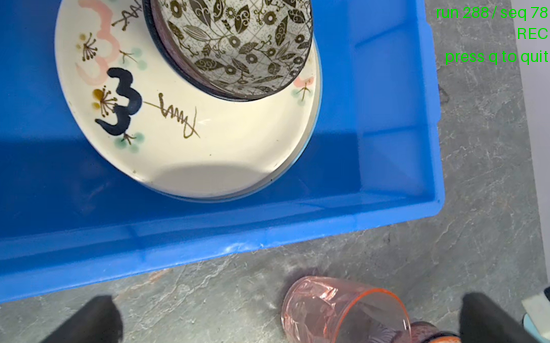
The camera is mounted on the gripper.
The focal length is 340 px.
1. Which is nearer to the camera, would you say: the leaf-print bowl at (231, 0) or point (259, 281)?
leaf-print bowl at (231, 0)
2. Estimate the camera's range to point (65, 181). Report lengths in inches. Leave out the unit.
10.0
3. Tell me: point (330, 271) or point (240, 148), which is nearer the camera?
point (240, 148)
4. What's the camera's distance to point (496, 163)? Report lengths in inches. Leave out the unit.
20.8
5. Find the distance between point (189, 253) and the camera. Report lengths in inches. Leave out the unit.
8.1
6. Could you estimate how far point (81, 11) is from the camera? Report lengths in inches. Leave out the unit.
8.8
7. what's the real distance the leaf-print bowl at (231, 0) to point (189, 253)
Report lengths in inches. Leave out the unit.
6.8
